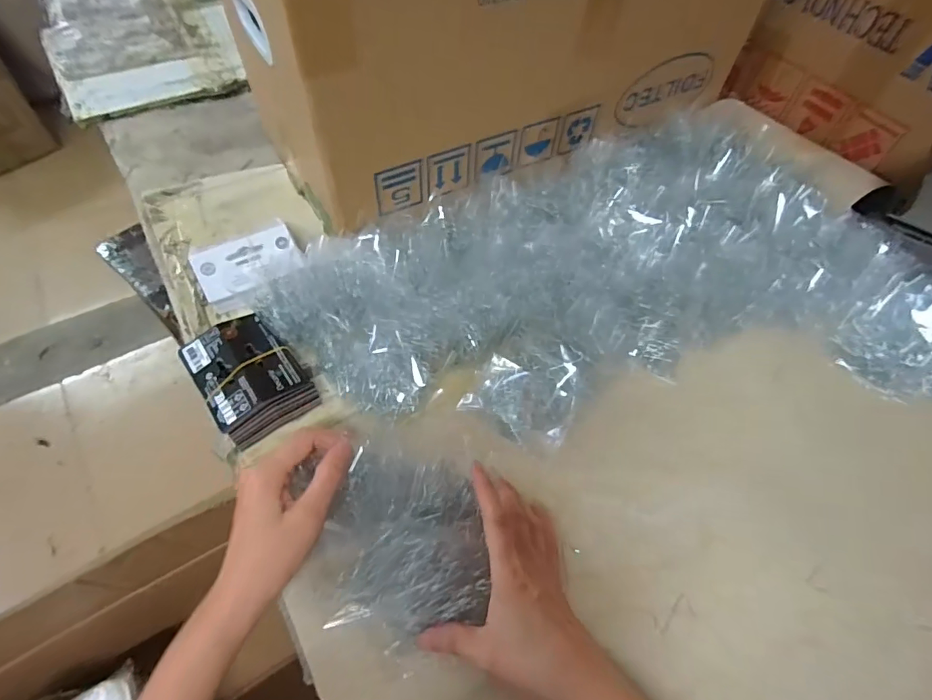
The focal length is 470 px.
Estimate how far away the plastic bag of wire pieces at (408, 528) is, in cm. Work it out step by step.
Edge pixels: (405, 457), (405, 637)
Physical size ≈ 13.0 cm
Size in pixels = 637 − 457 = 180 px
Depth = focal length × physical size / size in pixels = 470 × 13.0 / 180 = 33.9 cm
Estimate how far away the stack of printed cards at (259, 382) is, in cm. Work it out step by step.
Edge pixels: (220, 322), (282, 428)
Physical size ≈ 11.0 cm
Size in pixels = √((282 − 220)² + (428 − 322)²) = 123 px
Depth = focal length × physical size / size in pixels = 470 × 11.0 / 123 = 42.0 cm
